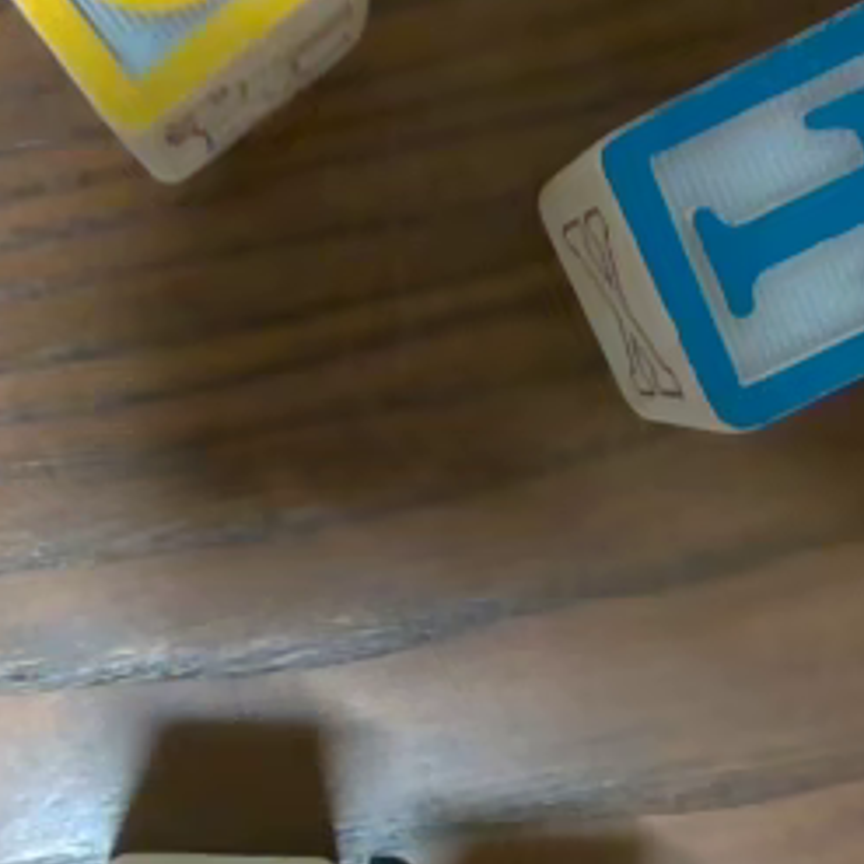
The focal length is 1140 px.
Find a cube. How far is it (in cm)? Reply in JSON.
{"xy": [197, 19], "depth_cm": 10.0}
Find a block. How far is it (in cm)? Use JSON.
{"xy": [774, 229], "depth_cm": 10.2}
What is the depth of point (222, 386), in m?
0.136
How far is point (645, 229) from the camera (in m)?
0.102
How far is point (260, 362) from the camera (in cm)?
13.5
